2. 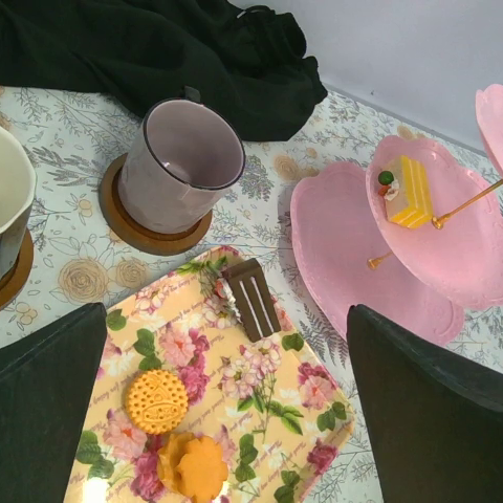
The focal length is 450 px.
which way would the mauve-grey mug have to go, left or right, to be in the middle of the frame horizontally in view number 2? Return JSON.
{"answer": "right"}
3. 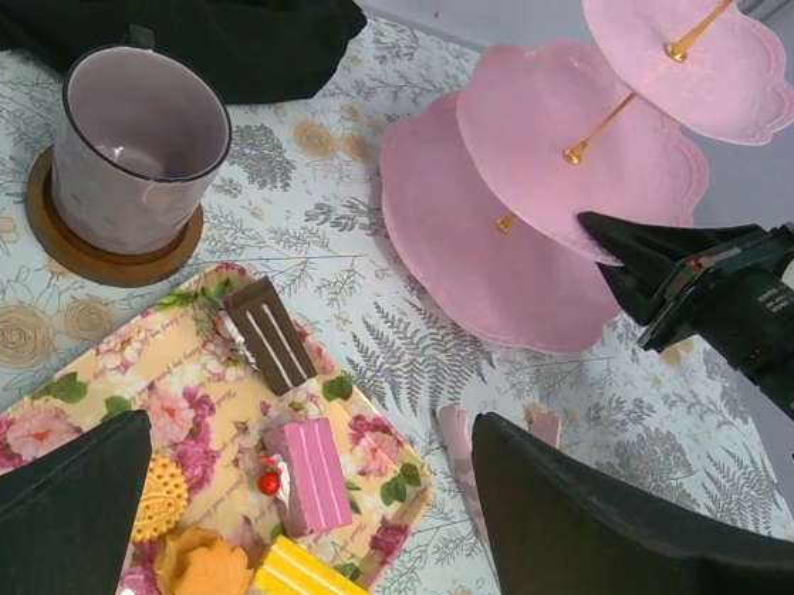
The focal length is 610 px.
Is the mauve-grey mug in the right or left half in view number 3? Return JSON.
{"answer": "left"}
